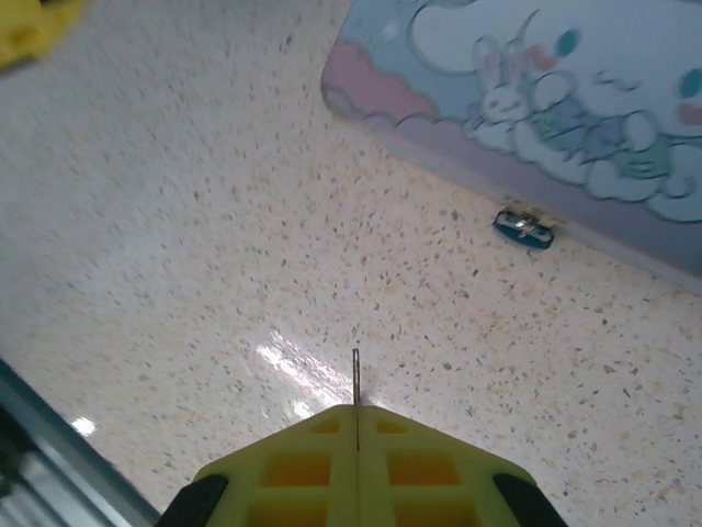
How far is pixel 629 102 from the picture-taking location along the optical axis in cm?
12.1

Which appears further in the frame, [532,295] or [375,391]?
[375,391]

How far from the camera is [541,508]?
2.19 inches

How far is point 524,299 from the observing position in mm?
201

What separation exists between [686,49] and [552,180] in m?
0.047

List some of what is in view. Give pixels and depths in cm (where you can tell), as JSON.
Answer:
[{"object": "thin dark key", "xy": [355, 379]}, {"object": "padlock", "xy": [527, 228], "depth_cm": 16.2}, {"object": "pale blue cartoon tin", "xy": [527, 77], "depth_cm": 13.0}]

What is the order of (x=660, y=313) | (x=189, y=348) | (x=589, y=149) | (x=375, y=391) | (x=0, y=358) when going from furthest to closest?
(x=0, y=358), (x=189, y=348), (x=375, y=391), (x=660, y=313), (x=589, y=149)

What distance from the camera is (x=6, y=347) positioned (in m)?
0.324

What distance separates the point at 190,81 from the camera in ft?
0.862

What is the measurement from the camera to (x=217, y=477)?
6.4 cm

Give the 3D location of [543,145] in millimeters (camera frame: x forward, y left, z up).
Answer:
(129, -58, 37)

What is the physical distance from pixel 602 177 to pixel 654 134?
17mm

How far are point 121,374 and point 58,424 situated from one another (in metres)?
0.073

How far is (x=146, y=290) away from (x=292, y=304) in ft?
0.347

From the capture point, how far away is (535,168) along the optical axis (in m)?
0.130

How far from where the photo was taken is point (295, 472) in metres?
0.074

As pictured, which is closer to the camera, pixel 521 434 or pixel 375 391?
pixel 521 434

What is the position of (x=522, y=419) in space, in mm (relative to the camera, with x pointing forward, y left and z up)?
(202, -80, -72)
